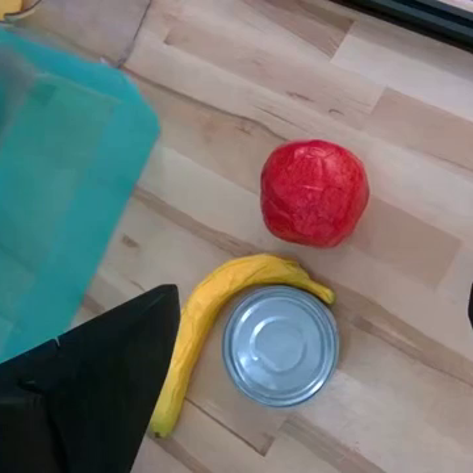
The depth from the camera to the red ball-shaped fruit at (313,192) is 11 in.
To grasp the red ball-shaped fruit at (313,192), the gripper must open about 3 in.
